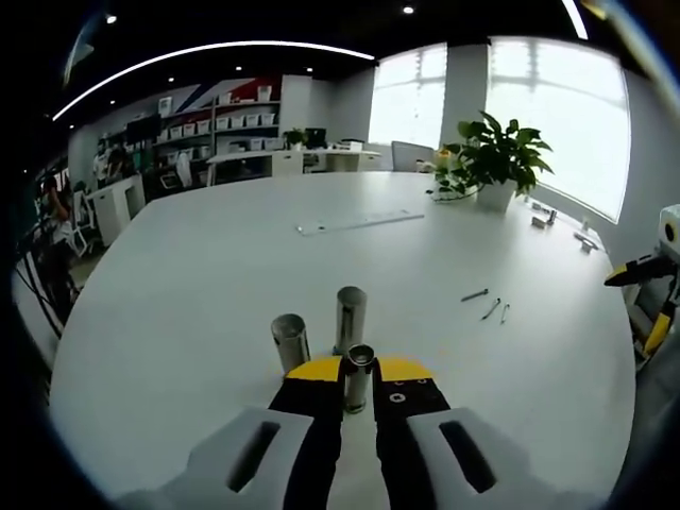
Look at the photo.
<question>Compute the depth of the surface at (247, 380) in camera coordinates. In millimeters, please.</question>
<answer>138 millimeters</answer>
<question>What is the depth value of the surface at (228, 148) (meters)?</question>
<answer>3.807 meters</answer>
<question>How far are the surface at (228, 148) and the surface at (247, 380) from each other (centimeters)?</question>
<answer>512.8 centimeters</answer>
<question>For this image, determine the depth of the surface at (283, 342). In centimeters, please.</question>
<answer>11.1 centimeters</answer>
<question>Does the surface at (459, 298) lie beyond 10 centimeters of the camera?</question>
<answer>yes</answer>
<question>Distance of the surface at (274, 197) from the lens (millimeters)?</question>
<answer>559 millimeters</answer>
